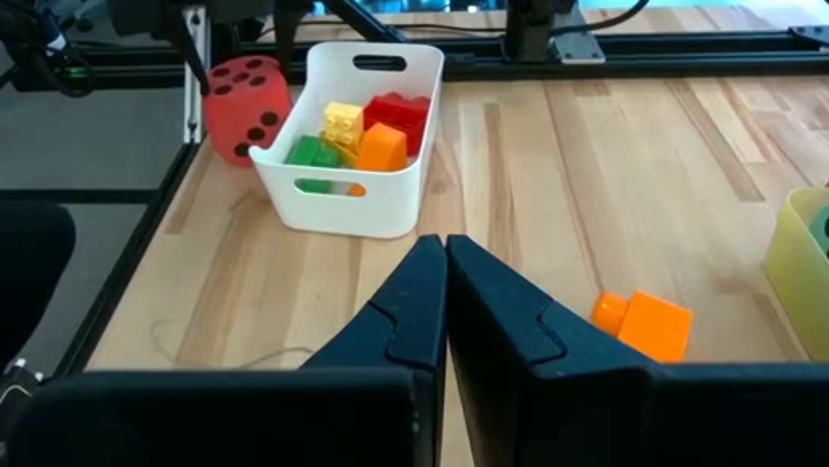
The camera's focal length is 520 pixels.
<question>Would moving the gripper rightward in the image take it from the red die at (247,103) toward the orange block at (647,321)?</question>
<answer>Yes.</answer>
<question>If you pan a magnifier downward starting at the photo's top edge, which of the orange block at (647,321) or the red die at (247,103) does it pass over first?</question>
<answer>The red die.</answer>
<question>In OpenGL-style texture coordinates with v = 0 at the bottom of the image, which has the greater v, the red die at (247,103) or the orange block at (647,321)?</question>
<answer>The red die.</answer>
